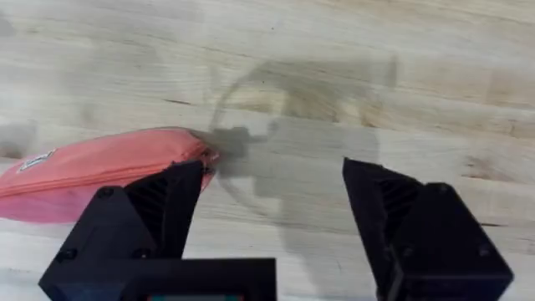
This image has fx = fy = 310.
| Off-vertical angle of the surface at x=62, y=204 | 50° |
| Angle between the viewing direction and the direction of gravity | 8° |
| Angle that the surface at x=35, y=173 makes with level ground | 63° |
